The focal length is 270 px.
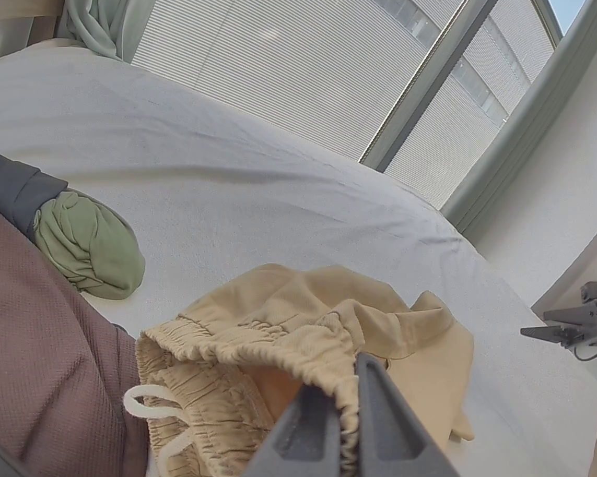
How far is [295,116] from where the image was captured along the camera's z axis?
1259mm

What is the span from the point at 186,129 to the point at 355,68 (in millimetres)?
972

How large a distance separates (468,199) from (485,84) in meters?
0.803

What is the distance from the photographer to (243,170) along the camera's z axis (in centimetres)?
58.3

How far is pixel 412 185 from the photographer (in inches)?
63.18

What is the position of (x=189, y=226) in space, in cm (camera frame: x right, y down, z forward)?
(-15.3, -1.5, 37.5)

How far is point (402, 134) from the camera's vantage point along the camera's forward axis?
1.338 meters

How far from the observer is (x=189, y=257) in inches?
13.18

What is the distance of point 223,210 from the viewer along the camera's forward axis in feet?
1.458

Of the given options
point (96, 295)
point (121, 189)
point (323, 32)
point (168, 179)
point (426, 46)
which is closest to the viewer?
point (96, 295)

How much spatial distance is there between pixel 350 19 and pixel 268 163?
3.005 ft

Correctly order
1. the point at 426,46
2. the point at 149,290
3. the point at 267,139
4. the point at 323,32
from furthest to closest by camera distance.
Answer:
the point at 426,46
the point at 323,32
the point at 267,139
the point at 149,290

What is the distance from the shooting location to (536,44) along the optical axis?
111.5 cm

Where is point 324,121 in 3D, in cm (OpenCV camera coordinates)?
(12.2, -60.3, 132.0)

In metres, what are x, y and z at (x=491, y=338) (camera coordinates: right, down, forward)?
(0.444, 0.248, 0.521)

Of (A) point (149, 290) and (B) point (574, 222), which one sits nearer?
(A) point (149, 290)

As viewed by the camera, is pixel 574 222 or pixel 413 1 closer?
pixel 413 1

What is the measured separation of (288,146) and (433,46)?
3.514 ft

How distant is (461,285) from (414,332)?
1.798ft

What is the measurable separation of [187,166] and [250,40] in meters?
0.860

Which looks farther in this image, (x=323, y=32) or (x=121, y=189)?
(x=323, y=32)

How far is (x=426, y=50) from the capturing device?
116.4 cm

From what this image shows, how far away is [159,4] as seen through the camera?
78.9 centimetres
